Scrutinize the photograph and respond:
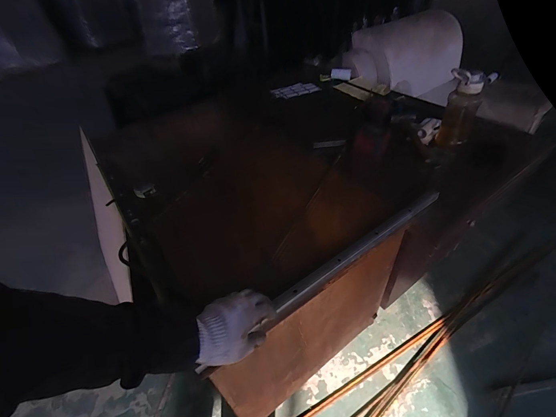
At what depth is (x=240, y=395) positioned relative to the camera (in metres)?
0.738

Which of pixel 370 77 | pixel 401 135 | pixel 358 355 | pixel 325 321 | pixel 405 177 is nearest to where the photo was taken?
pixel 325 321

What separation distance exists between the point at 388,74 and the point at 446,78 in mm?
510

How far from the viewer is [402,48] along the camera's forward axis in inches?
62.26

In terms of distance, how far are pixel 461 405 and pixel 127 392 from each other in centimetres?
132.4

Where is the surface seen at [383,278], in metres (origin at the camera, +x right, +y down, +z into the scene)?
(0.359, 0.239, 0.976)

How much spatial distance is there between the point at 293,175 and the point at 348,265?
1.571 ft

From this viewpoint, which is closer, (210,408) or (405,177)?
(405,177)

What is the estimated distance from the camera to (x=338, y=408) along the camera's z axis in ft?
3.648

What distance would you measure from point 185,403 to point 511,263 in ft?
5.750

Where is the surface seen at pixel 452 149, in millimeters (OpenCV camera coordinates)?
(618, -209, 1015)

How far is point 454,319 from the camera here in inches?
52.92

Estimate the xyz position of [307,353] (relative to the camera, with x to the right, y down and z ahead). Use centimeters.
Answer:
(9.2, 45.2, 89.6)

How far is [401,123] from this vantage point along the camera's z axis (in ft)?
3.736

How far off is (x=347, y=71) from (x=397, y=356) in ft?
4.673

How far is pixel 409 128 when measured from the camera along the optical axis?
3.665ft

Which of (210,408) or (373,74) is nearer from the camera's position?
(210,408)

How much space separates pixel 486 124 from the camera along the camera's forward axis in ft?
3.479

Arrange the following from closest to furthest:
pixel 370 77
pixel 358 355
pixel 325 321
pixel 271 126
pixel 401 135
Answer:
1. pixel 325 321
2. pixel 401 135
3. pixel 358 355
4. pixel 271 126
5. pixel 370 77

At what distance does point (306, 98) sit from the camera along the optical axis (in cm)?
148.6

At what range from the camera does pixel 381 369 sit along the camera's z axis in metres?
1.200

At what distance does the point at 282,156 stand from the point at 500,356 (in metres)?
1.222

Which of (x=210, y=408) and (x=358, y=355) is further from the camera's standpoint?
(x=358, y=355)
